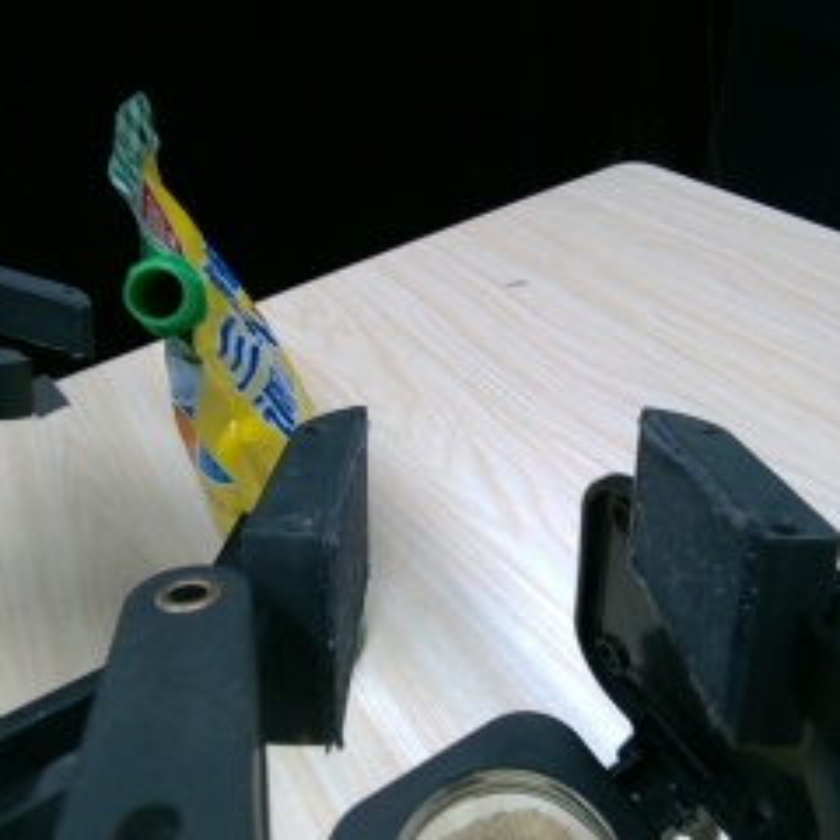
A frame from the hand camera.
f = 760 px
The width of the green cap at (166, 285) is 0.8 in.
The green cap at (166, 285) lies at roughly 7.9 in from the camera.
